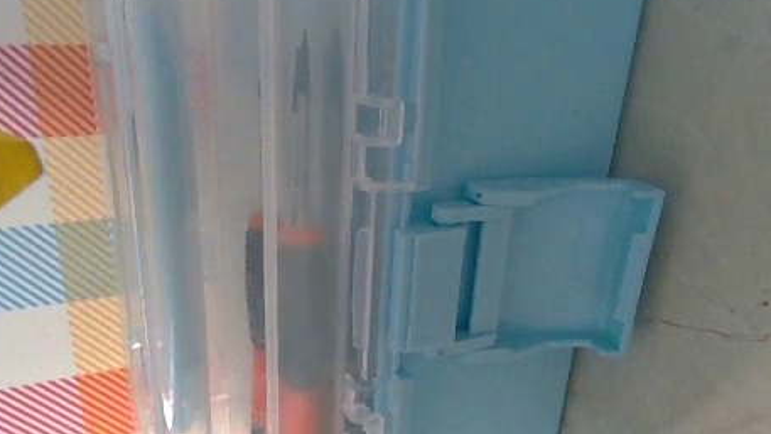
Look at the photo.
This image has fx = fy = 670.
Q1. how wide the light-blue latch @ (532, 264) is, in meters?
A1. 0.046 meters wide.

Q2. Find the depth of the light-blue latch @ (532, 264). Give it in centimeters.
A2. 16.9 centimeters, roughly.

